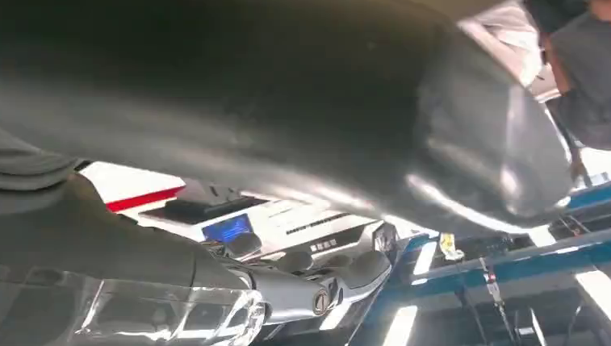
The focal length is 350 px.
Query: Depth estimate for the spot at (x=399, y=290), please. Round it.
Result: The spot at (x=399, y=290) appears at a camera distance of 362 cm.
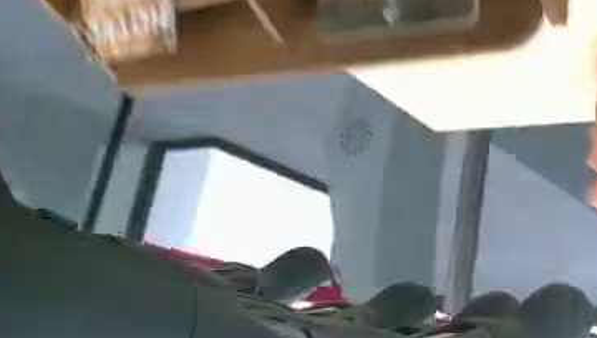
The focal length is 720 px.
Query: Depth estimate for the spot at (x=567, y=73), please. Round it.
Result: The spot at (x=567, y=73) appears at a camera distance of 53 cm.
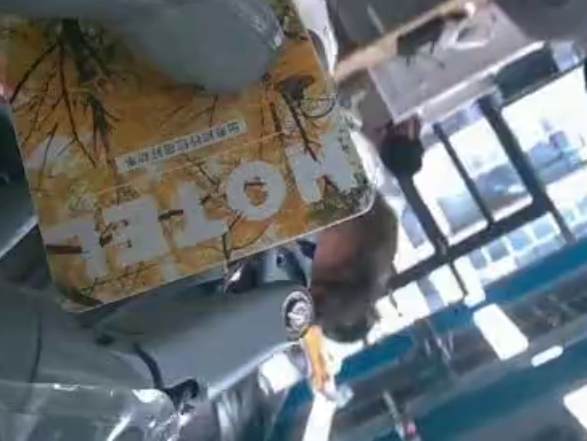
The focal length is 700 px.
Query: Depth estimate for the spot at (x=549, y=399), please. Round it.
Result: The spot at (x=549, y=399) appears at a camera distance of 395 cm.
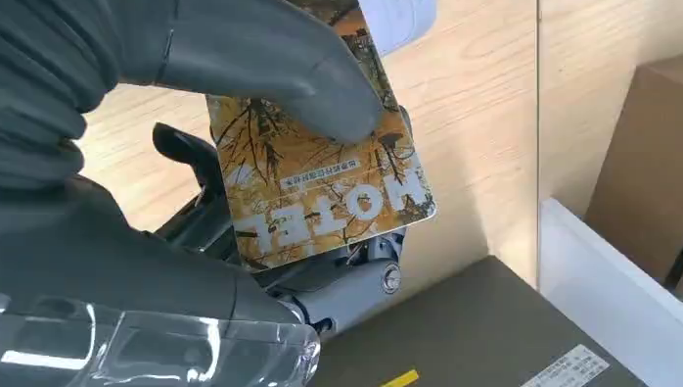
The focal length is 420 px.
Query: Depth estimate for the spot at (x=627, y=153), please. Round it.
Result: The spot at (x=627, y=153) appears at a camera distance of 43 cm.
